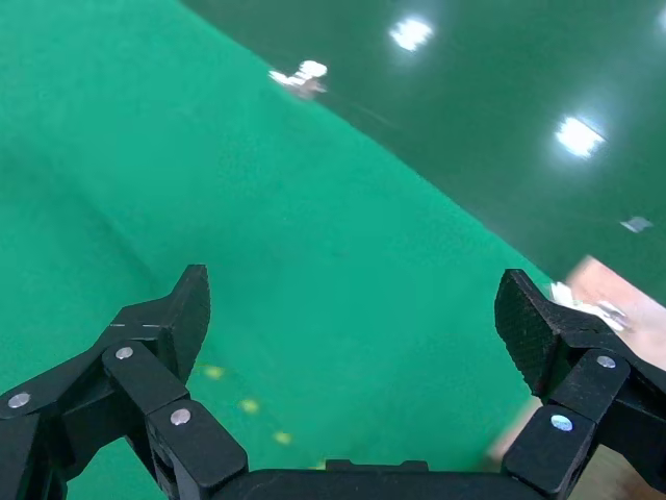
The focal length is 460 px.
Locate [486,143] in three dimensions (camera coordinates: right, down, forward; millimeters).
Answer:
(205, -143, 609)

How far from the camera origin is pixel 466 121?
62.7 cm

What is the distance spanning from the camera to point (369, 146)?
629 mm

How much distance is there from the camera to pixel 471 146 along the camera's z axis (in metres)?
0.610

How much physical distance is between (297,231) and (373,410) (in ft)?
0.784

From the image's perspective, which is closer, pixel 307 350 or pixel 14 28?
pixel 307 350

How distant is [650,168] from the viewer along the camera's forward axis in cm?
56.0

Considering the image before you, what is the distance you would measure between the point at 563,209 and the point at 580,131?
121 mm

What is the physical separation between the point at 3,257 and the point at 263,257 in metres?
0.356

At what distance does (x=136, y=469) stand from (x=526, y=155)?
0.598m

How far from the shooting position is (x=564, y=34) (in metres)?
0.663

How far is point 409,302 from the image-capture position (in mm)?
530

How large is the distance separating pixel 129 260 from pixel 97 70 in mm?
354

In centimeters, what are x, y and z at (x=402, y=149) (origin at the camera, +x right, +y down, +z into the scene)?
(9.4, -13.7, 62.2)

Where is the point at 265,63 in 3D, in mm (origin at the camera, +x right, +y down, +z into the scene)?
(-106, -295, 716)

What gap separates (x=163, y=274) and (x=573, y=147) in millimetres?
550

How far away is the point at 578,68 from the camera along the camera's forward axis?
25.07 inches

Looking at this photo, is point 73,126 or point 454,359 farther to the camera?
point 73,126

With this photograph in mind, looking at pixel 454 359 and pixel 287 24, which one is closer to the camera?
pixel 454 359

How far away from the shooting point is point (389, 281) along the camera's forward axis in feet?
1.785

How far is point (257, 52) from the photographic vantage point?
2.402 feet
